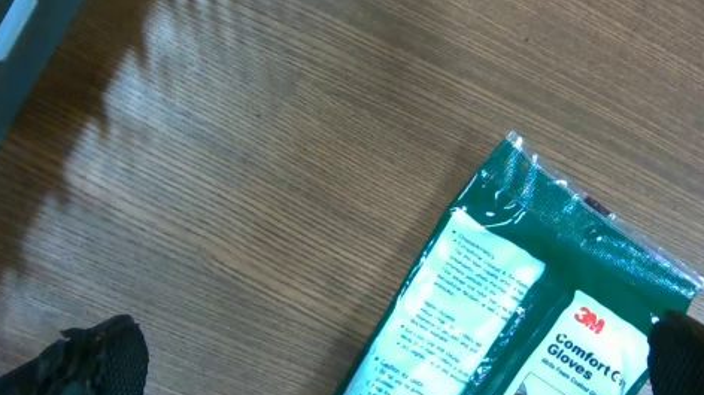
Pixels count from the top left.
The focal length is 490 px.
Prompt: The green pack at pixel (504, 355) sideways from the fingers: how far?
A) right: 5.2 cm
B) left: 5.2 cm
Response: A)

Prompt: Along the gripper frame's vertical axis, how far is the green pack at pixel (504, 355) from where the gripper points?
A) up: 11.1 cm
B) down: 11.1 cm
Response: B)

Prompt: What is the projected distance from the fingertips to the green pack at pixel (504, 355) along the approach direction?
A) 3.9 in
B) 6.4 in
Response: A)

